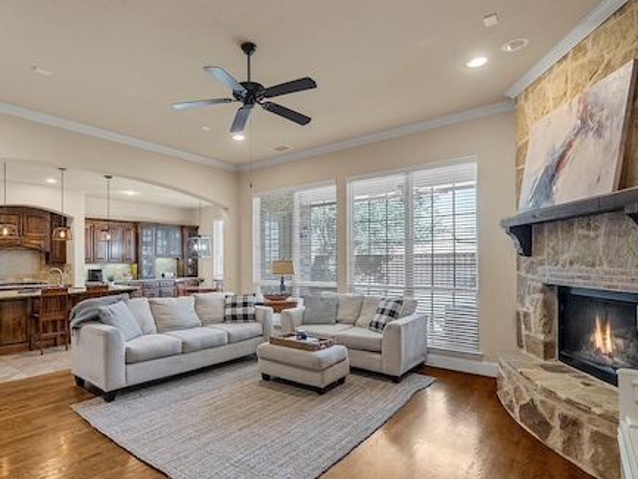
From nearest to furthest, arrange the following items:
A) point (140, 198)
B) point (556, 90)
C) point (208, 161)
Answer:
point (556, 90) < point (208, 161) < point (140, 198)

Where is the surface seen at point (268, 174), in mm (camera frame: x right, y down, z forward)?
(-922, -1125, 6830)

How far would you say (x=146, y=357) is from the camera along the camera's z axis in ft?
12.6

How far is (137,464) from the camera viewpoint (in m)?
2.47

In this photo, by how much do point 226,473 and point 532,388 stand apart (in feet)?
7.93

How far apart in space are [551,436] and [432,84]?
326 centimetres

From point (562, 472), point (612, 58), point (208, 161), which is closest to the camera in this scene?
point (562, 472)

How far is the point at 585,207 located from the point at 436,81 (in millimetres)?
1903

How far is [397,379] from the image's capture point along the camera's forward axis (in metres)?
4.38

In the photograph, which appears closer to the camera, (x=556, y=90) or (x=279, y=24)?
(x=279, y=24)

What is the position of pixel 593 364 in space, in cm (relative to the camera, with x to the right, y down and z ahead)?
(216, 101, 329)

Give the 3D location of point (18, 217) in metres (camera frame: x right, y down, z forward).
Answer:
(-6.29, -0.46, 7.52)

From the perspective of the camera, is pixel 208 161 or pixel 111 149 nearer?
pixel 111 149

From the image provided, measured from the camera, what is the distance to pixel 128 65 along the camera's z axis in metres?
3.43

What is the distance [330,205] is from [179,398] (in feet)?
11.8

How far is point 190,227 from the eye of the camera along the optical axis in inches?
444

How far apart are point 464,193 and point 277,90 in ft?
9.67

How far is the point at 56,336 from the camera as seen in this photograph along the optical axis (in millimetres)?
5617

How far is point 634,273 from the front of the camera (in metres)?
2.77

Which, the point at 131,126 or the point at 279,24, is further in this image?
the point at 131,126

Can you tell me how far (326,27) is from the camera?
3024 millimetres

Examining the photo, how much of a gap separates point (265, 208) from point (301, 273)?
139 cm

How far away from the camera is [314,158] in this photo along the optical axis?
6316 mm
